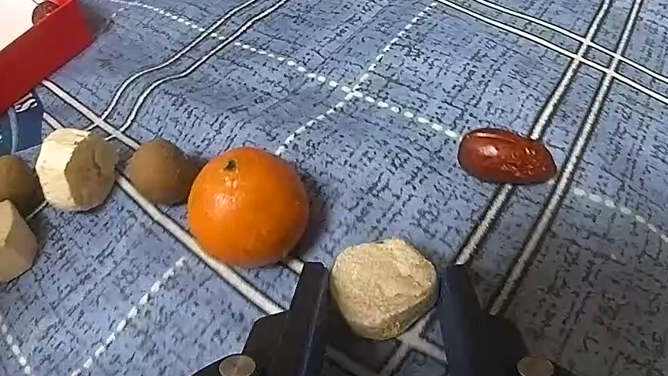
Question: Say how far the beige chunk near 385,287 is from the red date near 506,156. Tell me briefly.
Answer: About 59 millimeters apart.

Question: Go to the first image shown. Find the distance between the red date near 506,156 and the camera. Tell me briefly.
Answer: Somewhere near 146 millimeters.

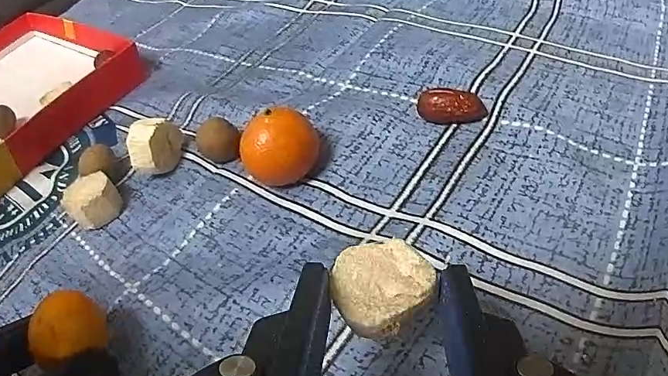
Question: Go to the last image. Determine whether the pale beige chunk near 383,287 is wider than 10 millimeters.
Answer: yes

